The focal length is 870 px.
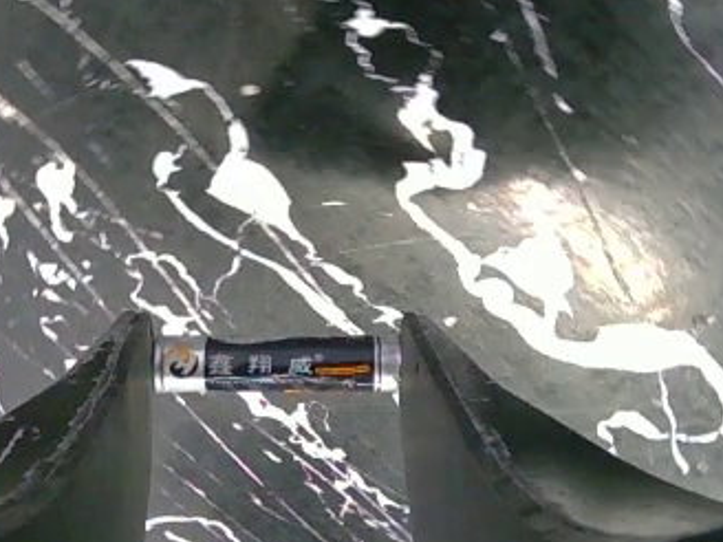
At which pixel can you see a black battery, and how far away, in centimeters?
[276,362], 15.1 centimeters

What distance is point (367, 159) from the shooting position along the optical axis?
175mm

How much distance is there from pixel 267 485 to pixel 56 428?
0.477 ft

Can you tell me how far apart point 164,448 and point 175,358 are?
9.5 centimetres

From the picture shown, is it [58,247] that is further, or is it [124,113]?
[58,247]

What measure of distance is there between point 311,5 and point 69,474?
10.5 centimetres

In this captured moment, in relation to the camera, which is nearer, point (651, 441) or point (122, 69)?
point (122, 69)

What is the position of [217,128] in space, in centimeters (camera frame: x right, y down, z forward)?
(-3.0, -3.0, 17.9)

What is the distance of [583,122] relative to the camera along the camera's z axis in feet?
0.527

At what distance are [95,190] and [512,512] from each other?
0.144 m

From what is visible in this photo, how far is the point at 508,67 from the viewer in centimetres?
15.8

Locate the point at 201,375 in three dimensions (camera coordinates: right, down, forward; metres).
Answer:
(-0.028, 0.018, 0.150)

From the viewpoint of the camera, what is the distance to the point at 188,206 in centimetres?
19.0

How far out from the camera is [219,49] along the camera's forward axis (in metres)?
0.169

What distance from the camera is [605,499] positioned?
7.6 cm

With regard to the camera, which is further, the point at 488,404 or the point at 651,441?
the point at 651,441

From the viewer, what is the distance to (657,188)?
0.539 ft

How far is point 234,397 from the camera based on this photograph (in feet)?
0.718
